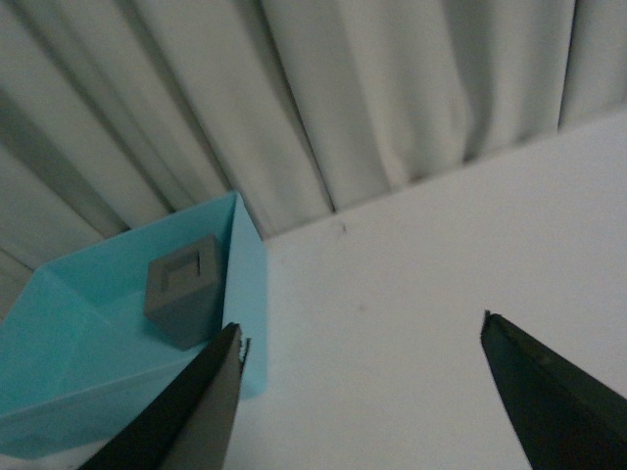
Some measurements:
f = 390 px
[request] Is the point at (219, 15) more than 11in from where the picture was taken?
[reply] Yes
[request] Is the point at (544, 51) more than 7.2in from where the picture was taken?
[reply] Yes
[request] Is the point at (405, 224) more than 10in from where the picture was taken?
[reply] Yes
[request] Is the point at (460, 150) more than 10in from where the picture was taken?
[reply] Yes
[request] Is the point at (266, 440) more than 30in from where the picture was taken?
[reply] No
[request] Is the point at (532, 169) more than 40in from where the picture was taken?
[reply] No
